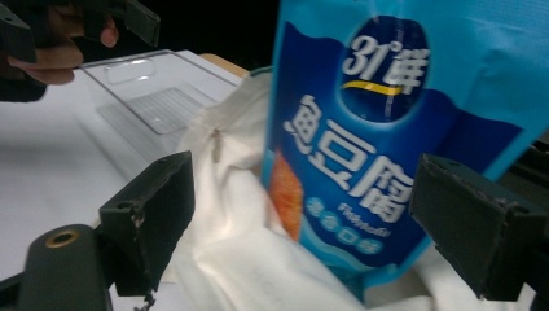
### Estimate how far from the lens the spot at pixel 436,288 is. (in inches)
7.1

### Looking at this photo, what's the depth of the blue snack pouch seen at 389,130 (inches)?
6.4

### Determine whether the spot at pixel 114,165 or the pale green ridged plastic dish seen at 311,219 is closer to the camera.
Not found

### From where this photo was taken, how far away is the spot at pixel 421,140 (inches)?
5.9

